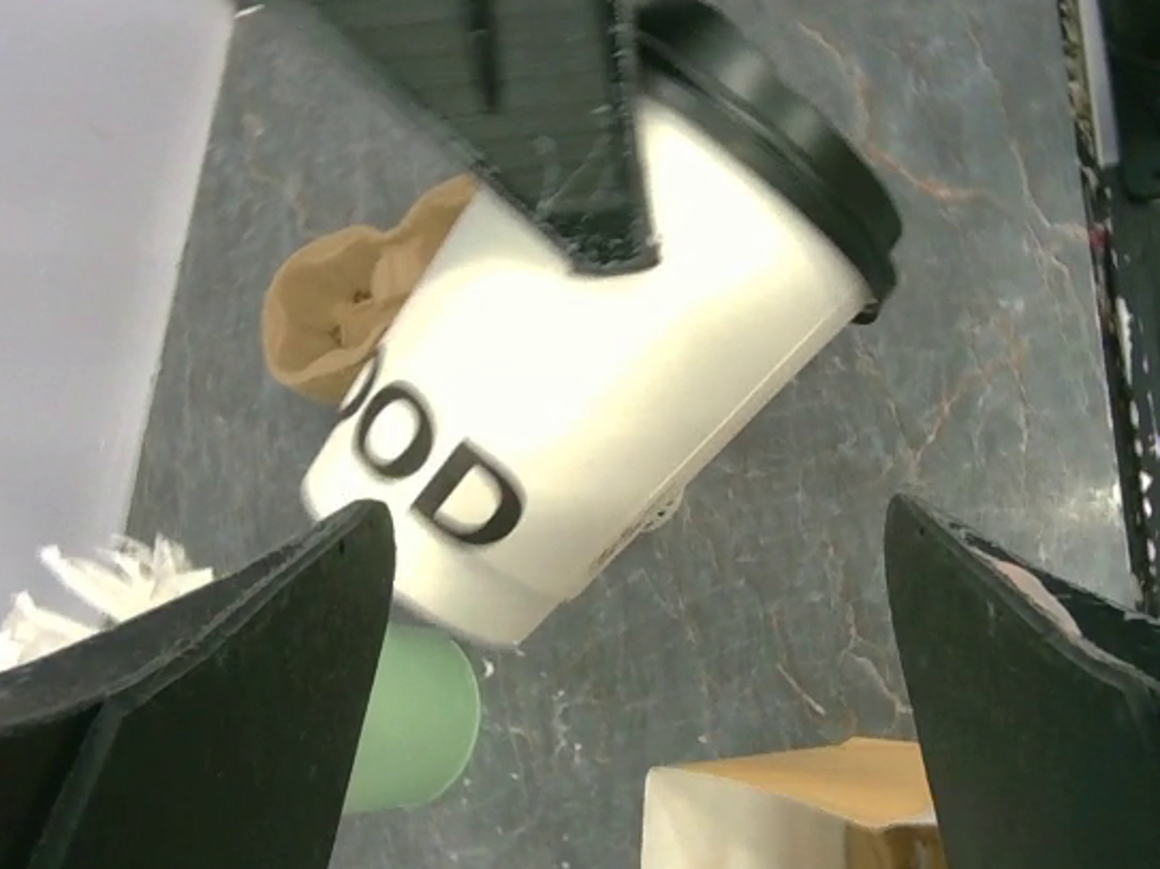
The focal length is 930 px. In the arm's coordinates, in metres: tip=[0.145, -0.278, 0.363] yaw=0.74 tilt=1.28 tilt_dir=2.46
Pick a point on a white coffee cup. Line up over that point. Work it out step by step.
White coffee cup: pixel (560, 385)
Going straight down, the gripper lands at: (961, 676)
Gap right in the picture ≈ -0.016 m
Gap up in the picture ≈ 0.027 m
Picture right, in the arm's axes = (cos(yaw), sin(yaw)) = (cos(0.74), sin(0.74)) = (0.738, 0.674)
Picture up, in the arm's axes = (-sin(yaw), cos(yaw)) = (-0.674, 0.738)
Move = gap right × picture right + gap up × picture up = -0.016 × (0.738, 0.674) + 0.027 × (-0.674, 0.738) = (-0.030, 0.009) m
Target = tip + move = (0.145, -0.278) + (-0.030, 0.009) = (0.115, -0.269) m
Length of the move = √((-0.030)² + 0.009²) = 0.031 m
Lined up before the move (within 0.02 m)? 0.031 ≥ 0.02, so no
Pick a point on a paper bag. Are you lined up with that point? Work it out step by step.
Paper bag: pixel (800, 838)
Going straight down, the gripper lands at: (961, 676)
Gap right in the picture ≈ -0.046 m
Gap up in the picture ≈ -0.064 m
Picture right, in the arm's axes = (cos(yaw), sin(yaw)) = (cos(0.74), sin(0.74)) = (0.738, 0.674)
Picture up, in the arm's axes = (-sin(yaw), cos(yaw)) = (-0.674, 0.738)
Move = gap right × picture right + gap up × picture up = -0.046 × (0.738, 0.674) + (-0.064) × (-0.674, 0.738) = (0.009, -0.078) m
Target = tip + move = (0.145, -0.278) + (0.009, -0.078) = (0.154, -0.356) m
Length of the move = √(0.009² + (-0.078)²) = 0.079 m
Lined up (within 0.02 m)? 0.079 ≥ 0.02, so no
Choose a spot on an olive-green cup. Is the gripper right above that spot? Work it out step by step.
Olive-green cup: pixel (421, 722)
Going straight down, the gripper lands at: (961, 676)
Gap right in the picture ≈ -0.276 m
Gap up in the picture ≈ -0.017 m
Picture right, in the arm's axes = (cos(yaw), sin(yaw)) = (cos(0.74), sin(0.74)) = (0.738, 0.674)
Picture up, in the arm's axes = (-sin(yaw), cos(yaw)) = (-0.674, 0.738)
Move = gap right × picture right + gap up × picture up = -0.276 × (0.738, 0.674) + (-0.017) × (-0.674, 0.738) = (-0.192, -0.199) m
Target = tip + move = (0.145, -0.278) + (-0.192, -0.199) = (-0.047, -0.477) m
Length of the move = √((-0.192)² + (-0.199)²) = 0.277 m
Lined up (within 0.02 m)? 0.277 ≥ 0.02, so no
